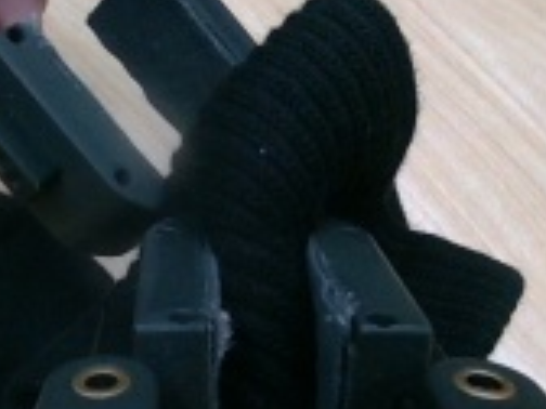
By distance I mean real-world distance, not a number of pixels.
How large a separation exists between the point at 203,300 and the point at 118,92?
22.3cm

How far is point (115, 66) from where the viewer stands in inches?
11.60

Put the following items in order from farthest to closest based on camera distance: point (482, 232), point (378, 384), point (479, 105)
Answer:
1. point (479, 105)
2. point (482, 232)
3. point (378, 384)

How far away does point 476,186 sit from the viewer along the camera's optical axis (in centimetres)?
27.3

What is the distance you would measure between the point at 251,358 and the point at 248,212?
18 mm

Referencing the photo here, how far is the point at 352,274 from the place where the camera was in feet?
0.28

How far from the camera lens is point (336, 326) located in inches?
3.05

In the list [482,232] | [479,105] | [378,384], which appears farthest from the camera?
[479,105]

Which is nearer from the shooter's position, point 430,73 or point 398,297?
point 398,297

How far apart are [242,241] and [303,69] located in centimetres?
2.2

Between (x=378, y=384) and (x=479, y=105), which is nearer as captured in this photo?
(x=378, y=384)

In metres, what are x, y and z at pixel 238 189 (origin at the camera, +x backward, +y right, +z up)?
(-0.088, -0.004, 0.002)

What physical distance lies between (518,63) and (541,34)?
0.081 feet

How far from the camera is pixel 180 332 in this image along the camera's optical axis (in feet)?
0.24

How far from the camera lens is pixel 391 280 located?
83 millimetres

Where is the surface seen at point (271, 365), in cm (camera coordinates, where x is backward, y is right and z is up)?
(-8.4, 0.0, -1.9)

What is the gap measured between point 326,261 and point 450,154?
20.6cm

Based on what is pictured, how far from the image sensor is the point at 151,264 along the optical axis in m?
0.09

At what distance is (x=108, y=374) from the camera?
0.07 meters

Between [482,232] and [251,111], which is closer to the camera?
[251,111]

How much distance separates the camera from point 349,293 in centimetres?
7.9

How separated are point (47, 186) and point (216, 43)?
40 mm

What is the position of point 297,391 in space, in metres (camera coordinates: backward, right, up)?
(-0.084, 0.003, -0.022)
